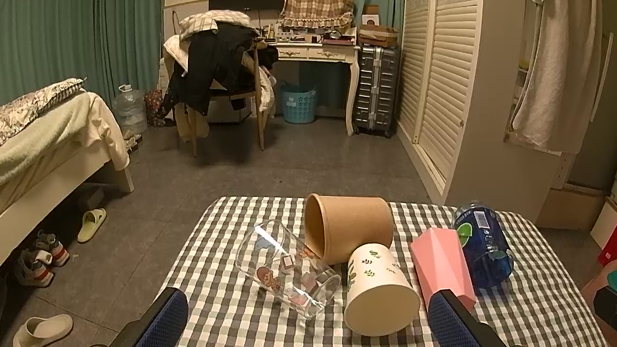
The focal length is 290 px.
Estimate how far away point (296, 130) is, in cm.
229.2
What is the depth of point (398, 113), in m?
2.33
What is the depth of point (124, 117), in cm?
210.9
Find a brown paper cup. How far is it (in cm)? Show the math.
Pixel: (341, 224)
Endpoints: (346, 261), (350, 196)
Span in pixels = sqrt((350 - 346)**2 + (261 - 196)**2) = 65 px
Actual span ~ 7.4 cm
Depth = focal length * actual span / span in pixels = 290 * 7.4 / 65 = 33.0 cm
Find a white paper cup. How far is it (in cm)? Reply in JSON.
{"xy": [383, 303], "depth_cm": 25.0}
